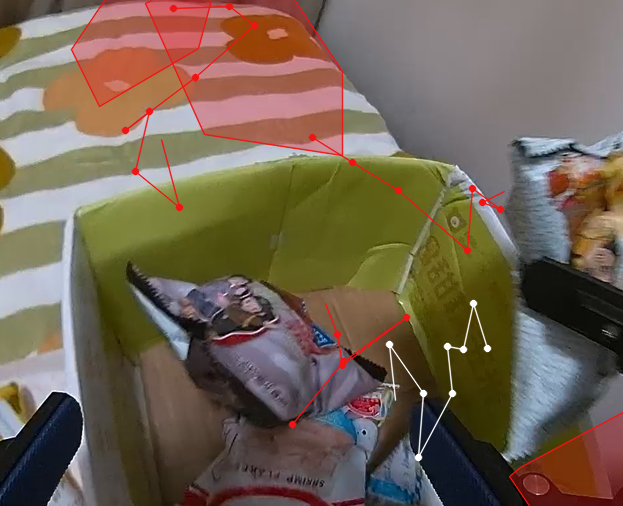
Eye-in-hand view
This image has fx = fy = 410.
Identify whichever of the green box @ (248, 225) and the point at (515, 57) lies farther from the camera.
point at (515, 57)
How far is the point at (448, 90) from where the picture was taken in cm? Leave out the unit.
83.5
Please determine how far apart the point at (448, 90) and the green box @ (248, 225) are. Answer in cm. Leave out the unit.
78.4
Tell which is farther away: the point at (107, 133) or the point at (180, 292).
point at (107, 133)
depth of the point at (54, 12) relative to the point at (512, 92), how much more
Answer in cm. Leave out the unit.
16.5
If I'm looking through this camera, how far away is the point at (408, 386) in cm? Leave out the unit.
29.6
